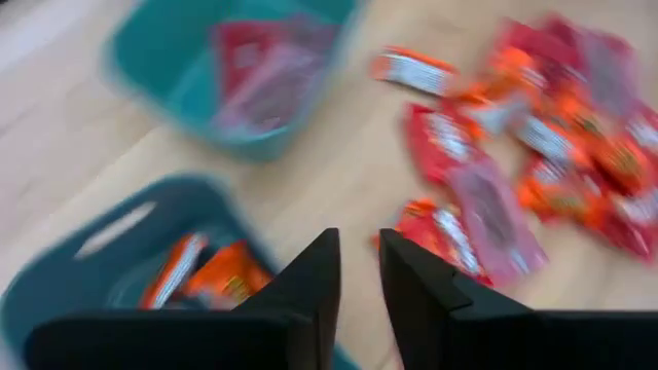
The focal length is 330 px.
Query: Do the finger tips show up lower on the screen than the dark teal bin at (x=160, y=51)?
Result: Yep
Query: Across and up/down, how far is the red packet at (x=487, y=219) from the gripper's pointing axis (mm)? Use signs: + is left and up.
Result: [-131, -74]
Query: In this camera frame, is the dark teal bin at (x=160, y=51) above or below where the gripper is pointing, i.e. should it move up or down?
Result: up
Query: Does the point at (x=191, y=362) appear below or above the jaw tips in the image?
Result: Below
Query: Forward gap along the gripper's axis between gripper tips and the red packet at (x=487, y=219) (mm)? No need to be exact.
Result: 177
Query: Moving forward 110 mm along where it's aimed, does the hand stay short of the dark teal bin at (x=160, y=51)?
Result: Yep
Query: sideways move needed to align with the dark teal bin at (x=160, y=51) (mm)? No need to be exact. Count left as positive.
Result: 157
